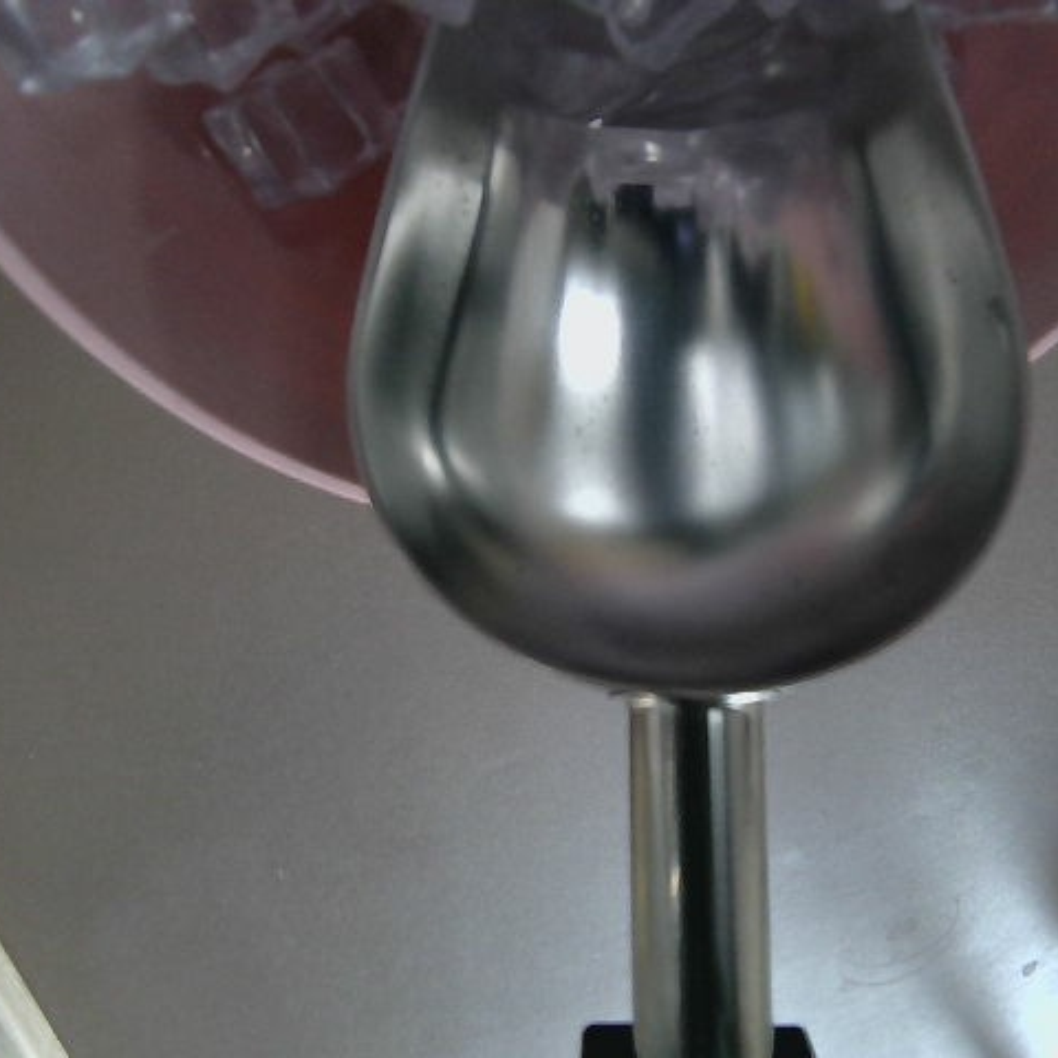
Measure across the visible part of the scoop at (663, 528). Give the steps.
True span ≈ 8.8 cm
Endpoints: (392, 527), (991, 531)
Span in the image = √((991 - 392)² + (531 - 527)²) = 599 px
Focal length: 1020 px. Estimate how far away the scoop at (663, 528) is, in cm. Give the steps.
Depth = focal length · true span / span in the image = 1020 · 8.8 / 599 = 15.0 cm
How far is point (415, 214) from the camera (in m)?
0.153
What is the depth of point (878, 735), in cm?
38.3
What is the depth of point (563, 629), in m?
0.138
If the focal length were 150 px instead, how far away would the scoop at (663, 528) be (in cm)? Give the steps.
Depth = focal length · true span / span in the image = 150 · 8.8 / 599 = 2.2 cm
